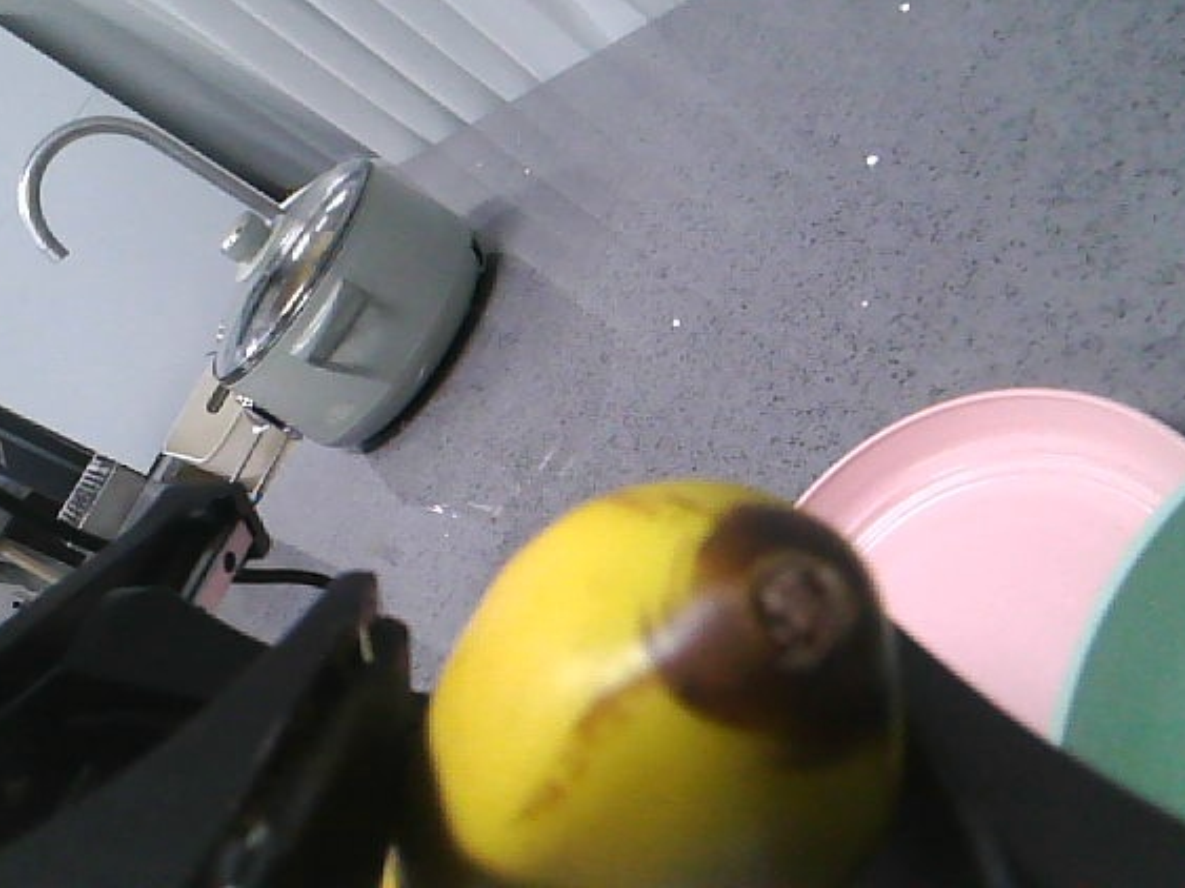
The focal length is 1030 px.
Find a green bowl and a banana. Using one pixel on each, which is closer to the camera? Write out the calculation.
Green bowl: at (1154, 718), depth ≈ 21.4 cm
Banana: at (664, 710), depth ≈ 6.8 cm
Compare the depths: 6.8 < 21.4
Closer to the camera: banana
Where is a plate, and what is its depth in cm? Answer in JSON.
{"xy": [996, 508], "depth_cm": 36.6}
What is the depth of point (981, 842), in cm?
6.4
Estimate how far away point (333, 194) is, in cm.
93.5
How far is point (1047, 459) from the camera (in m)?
0.356
